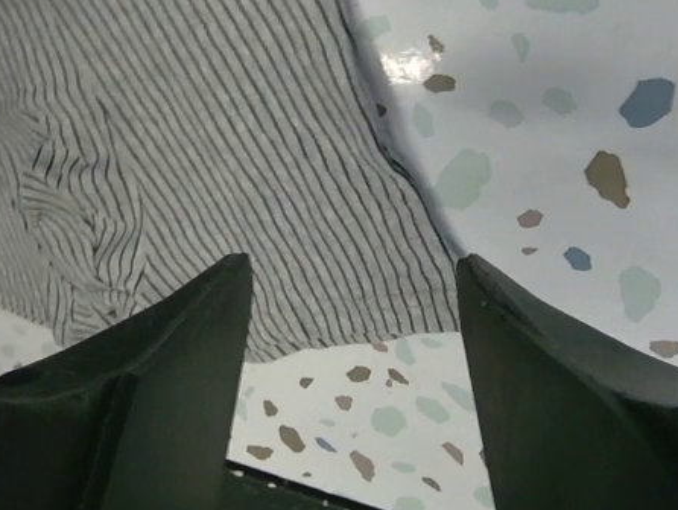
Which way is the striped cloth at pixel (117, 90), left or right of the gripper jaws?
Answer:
I'm going with left.
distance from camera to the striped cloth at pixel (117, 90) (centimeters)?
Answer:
25 cm, roughly.
